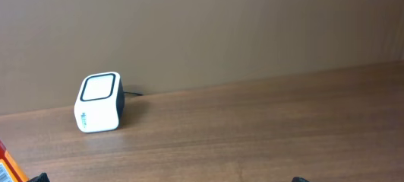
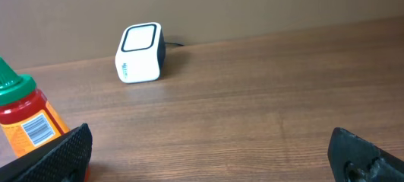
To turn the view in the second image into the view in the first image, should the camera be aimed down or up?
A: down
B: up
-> B: up
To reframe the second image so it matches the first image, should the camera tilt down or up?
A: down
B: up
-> B: up
